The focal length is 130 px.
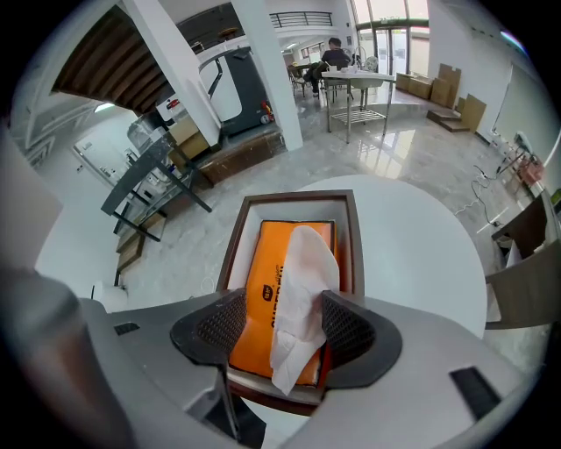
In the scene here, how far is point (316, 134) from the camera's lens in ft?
5.155

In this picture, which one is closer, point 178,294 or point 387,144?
point 178,294

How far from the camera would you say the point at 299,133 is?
4.450ft

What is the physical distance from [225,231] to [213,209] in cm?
39.1

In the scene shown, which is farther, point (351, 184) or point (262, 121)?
point (262, 121)

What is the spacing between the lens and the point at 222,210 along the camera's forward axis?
1.298 metres

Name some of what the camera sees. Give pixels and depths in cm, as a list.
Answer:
- tissue (302, 264): 10.8 cm

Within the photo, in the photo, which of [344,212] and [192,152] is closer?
[344,212]

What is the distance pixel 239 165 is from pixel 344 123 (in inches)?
54.28

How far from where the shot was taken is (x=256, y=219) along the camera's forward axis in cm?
16.6

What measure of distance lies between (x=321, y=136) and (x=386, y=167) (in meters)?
0.947

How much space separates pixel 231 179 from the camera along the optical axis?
5.044 ft

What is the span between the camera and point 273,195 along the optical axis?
0.151 meters

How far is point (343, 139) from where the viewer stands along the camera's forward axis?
4.556ft

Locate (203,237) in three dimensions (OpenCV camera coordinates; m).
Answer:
(-0.764, 0.104, 1.190)

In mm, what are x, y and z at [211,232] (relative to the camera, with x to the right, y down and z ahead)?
(-674, 60, 1190)

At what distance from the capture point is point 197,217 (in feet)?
4.483

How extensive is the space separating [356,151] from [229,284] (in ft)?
5.507
